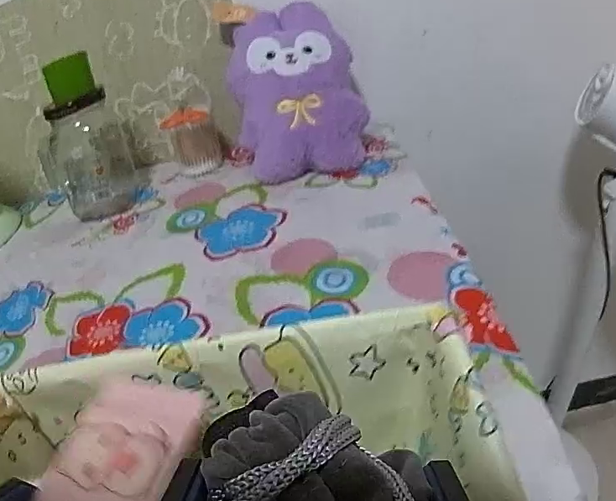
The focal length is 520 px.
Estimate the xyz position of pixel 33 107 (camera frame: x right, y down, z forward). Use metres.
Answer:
(-0.365, -0.206, 0.611)

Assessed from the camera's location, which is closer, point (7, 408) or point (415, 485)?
point (415, 485)

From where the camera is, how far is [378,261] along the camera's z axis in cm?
39.0

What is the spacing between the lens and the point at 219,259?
1.403 ft

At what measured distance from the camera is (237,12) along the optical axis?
569 mm

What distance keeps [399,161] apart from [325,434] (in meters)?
0.471

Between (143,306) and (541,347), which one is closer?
(143,306)

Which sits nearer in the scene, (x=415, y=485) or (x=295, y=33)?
(x=415, y=485)

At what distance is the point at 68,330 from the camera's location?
380 mm

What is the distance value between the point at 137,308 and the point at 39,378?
8.07 inches

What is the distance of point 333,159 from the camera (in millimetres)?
529

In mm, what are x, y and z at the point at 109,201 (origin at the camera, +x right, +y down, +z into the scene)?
(-217, -59, 540)

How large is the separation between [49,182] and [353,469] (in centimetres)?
69.6

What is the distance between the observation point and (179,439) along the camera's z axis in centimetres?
13.5

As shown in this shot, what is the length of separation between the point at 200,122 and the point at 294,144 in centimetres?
11.2

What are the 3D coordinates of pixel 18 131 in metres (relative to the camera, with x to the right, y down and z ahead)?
(-0.393, -0.180, 0.623)

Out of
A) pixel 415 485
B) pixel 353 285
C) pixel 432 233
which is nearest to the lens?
pixel 415 485

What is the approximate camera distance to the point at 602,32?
1.985ft

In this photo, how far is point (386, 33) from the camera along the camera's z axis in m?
0.609

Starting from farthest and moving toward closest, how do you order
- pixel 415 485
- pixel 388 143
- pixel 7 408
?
pixel 388 143 → pixel 7 408 → pixel 415 485

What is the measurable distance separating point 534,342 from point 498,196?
1.069 feet

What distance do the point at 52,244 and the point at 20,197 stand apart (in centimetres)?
21.3

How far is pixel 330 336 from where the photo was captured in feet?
0.608
